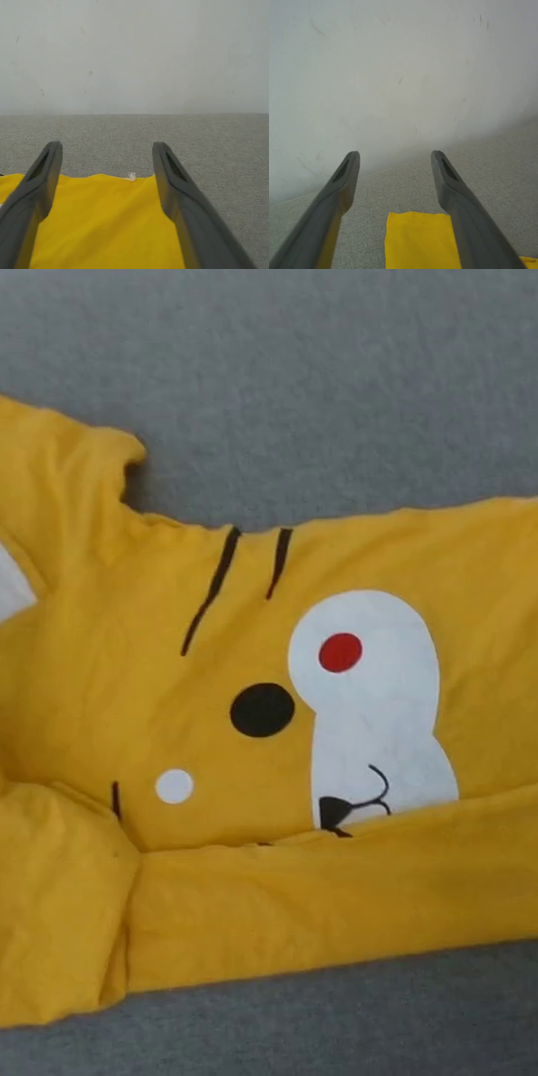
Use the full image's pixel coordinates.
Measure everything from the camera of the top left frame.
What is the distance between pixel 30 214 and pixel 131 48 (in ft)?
1.537

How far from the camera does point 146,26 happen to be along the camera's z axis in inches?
18.22

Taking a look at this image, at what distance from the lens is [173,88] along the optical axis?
545 mm

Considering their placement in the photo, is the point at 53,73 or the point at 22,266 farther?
the point at 53,73

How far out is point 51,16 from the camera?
0.451m

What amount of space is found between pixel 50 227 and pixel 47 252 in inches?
0.91

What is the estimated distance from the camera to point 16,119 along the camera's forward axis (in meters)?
0.398

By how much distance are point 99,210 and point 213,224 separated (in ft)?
0.574

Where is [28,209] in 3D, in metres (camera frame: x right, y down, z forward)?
(-0.033, 0.023, 0.072)

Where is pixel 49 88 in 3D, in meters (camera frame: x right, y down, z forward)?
(-0.207, -0.112, 0.549)

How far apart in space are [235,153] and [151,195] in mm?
137

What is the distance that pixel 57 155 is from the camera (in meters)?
0.097

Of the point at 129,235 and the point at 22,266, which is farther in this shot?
the point at 129,235

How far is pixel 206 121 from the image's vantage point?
1.292 feet

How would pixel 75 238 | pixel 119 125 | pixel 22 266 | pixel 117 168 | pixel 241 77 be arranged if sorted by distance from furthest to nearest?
pixel 241 77
pixel 119 125
pixel 117 168
pixel 75 238
pixel 22 266

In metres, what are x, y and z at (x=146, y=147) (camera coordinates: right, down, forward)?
(0.015, 0.018, 0.326)

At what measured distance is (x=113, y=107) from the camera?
1.900 ft

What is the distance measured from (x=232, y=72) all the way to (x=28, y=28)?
0.444 m

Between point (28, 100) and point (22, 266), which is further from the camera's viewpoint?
point (28, 100)

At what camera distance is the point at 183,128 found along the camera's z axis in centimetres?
37.1

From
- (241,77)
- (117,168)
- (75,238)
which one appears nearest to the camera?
(75,238)

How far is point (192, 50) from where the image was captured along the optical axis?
1.613ft

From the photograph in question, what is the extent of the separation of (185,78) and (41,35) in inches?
12.73
